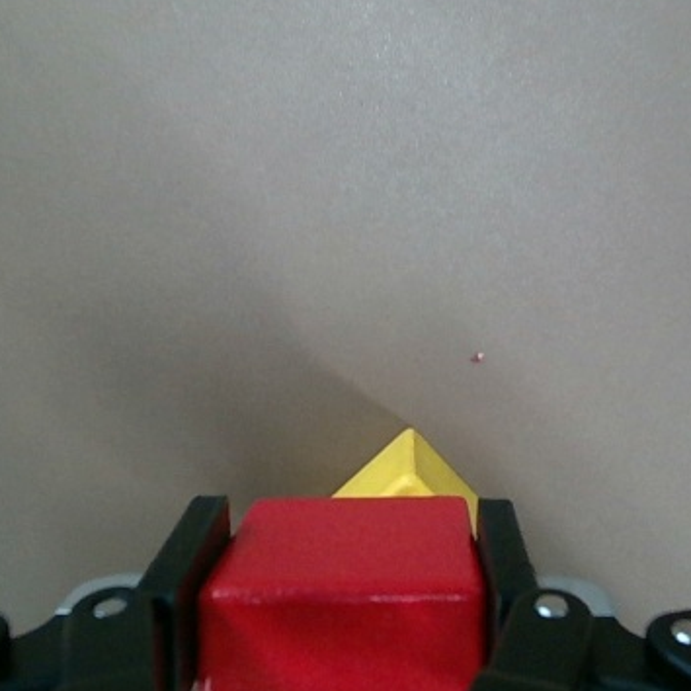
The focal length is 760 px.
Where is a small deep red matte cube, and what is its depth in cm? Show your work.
Pixel: (342, 604)
Endpoints: (200, 605), (485, 605)
Size in pixels = 485 − 200 = 285 px
True size ≈ 4.7 cm
Depth = focal length × true size / size in pixels = 760 × 4.7 / 285 = 12.5 cm
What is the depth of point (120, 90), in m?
0.241
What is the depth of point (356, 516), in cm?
15.1
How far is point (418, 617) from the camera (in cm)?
12.3
